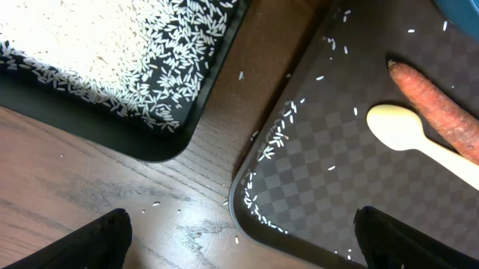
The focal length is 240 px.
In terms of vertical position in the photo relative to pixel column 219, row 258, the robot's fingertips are further up.
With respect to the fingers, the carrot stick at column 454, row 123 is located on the right.
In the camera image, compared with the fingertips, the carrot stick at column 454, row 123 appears higher.
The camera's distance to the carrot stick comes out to 185 millimetres.
